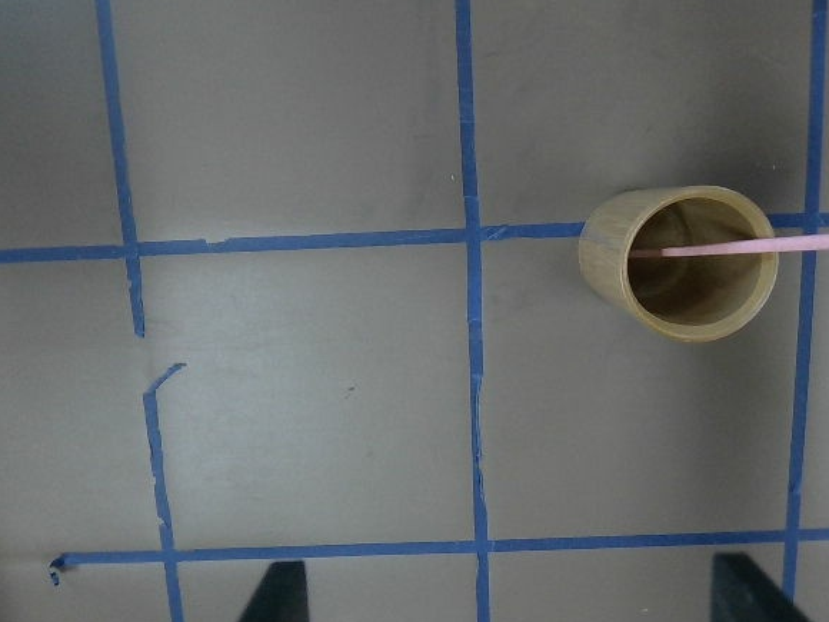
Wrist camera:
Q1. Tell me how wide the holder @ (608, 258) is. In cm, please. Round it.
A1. 8 cm

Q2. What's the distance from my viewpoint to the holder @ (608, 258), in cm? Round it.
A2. 38 cm

